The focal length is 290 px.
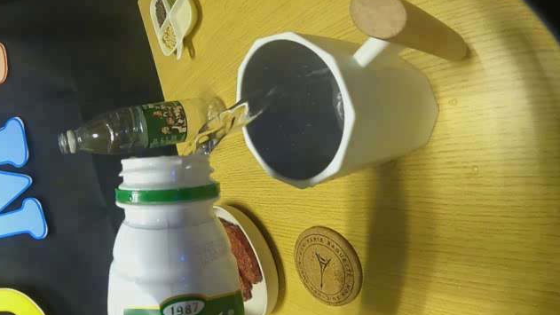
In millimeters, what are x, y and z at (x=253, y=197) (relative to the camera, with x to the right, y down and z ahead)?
(-36, 62, 388)

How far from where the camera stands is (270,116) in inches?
6.59

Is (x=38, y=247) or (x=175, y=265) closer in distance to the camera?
(x=175, y=265)

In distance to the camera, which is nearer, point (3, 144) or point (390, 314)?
point (390, 314)

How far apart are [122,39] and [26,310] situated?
0.886 meters

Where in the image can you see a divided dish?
(172,11)

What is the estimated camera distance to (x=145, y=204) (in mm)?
82

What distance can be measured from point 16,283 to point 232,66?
68.1 cm

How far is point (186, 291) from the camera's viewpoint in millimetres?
78

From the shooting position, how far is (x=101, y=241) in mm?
530

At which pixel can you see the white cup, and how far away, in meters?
[346,109], 0.120 meters

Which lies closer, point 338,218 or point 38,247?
point 338,218

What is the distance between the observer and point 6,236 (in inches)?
15.32

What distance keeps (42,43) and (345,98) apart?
33.81 inches

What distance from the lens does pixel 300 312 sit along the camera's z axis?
323 millimetres

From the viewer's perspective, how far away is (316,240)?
0.965ft

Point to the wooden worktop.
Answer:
[479,251]

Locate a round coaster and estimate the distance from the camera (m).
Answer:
[327,265], 0.282 m

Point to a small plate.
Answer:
[253,260]

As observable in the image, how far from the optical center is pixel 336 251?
272 millimetres

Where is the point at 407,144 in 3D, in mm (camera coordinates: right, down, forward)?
(79, -12, 160)

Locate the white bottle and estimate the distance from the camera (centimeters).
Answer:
(177, 295), 7.7 centimeters

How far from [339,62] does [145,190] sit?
98mm
